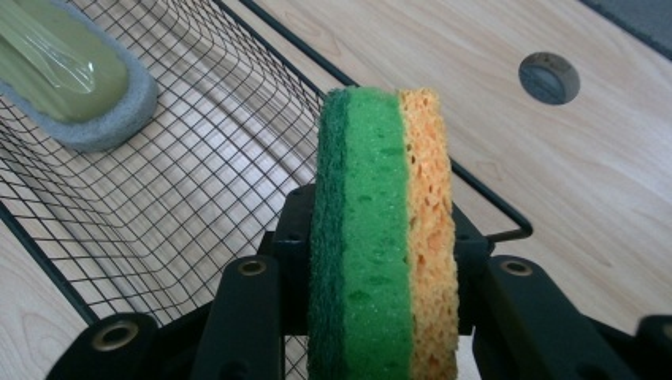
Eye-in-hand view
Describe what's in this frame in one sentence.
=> A black gripper holds a layered green and orange sponge over a black wire mesh basket on a light wood-grain surface, with an olive-green and grey scrubber-like item in the basket at the upper left.
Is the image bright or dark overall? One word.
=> Bright
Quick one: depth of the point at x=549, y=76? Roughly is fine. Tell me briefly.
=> Roughly 29 cm from the viewpoint.
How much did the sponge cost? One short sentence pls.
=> I can't tell the price from a photo.
